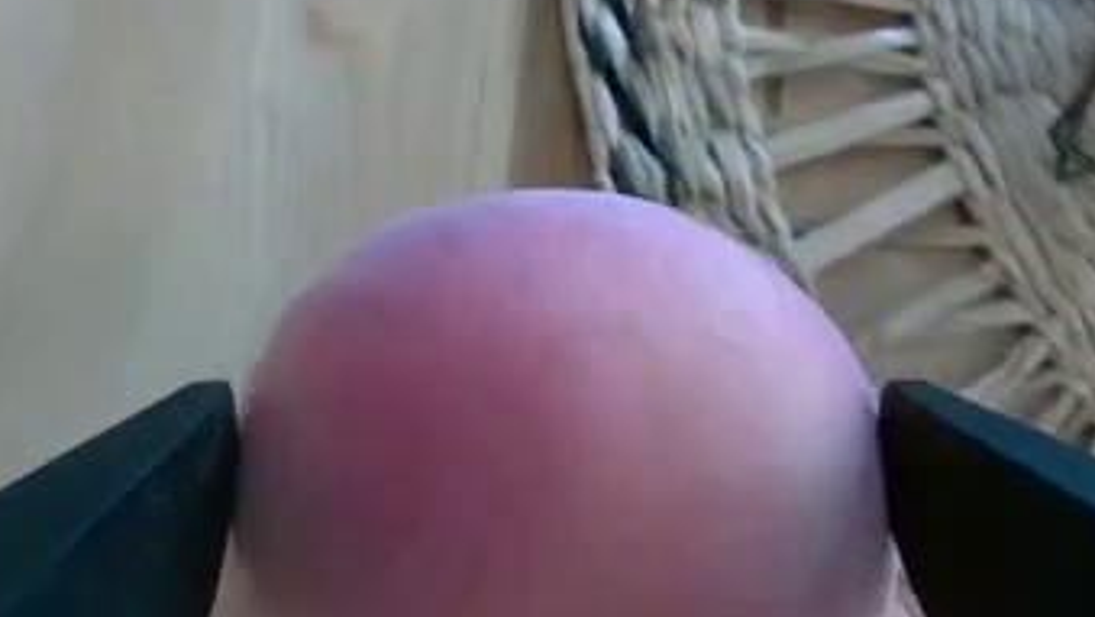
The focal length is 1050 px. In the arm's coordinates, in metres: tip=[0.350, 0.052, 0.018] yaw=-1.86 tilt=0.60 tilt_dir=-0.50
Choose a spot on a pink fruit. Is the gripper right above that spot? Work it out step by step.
Pink fruit: at (553, 495)
Going straight down, the gripper lands at: (588, 452)
Offset right in the image ≈ -0.007 m
Offset up in the image ≈ -0.005 m
Image right, in the arm's axes = (cos(yaw), sin(yaw)) = (cos(-1.86), sin(-1.86)) = (-0.285, -0.958)
Image up, in the arm's axes = (-sin(yaw), cos(yaw)) = (0.958, -0.285)
Move = offset right × image right + offset up × image up = -0.007 × (-0.285, -0.958) + (-0.005) × (0.958, -0.285) = (-0.003, 0.008) m
New position = tip + move = (0.350, 0.052) + (-0.003, 0.008) = (0.347, 0.060) m
Length of the move = √((-0.003)² + 0.008²) = 0.009 m
Lined up (within 0.02 m)? 0.009 < 0.02, so yes
